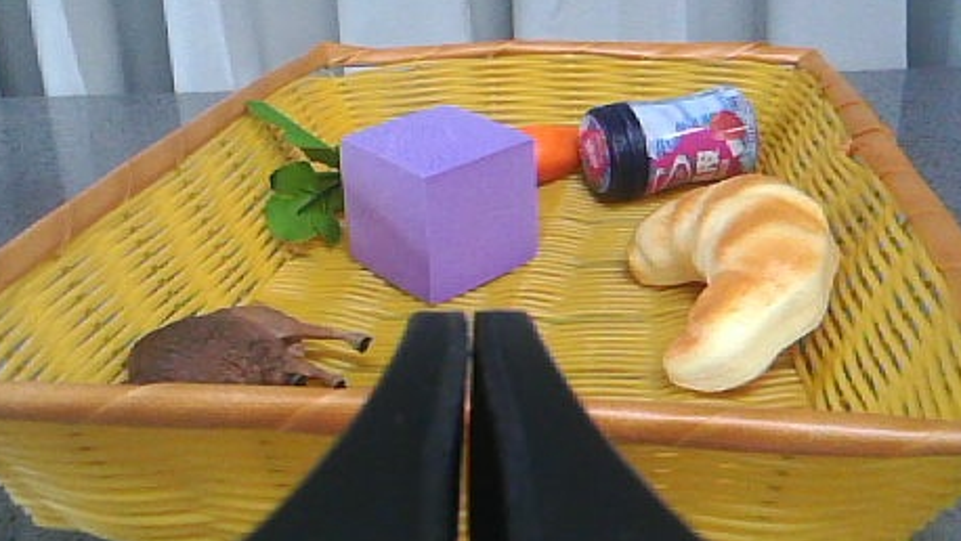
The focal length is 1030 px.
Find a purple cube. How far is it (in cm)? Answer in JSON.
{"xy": [441, 177], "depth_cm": 40.0}
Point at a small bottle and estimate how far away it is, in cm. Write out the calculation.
Position in the image: (641, 149)
Opposite edges: (582, 156), (757, 130)
Apparent span = √((757 - 582)² + (156 - 130)²) = 177 px
Actual span ≈ 8.5 cm
Depth = focal length × actual span / apparent span = 1030 × 8.5 / 177 = 49.5 cm
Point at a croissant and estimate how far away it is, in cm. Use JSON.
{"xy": [750, 237], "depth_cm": 34.9}
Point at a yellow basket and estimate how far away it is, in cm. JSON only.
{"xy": [808, 470], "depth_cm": 21.3}
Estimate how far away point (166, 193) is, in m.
0.396
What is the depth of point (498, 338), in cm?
10.4
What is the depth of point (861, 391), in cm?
30.0
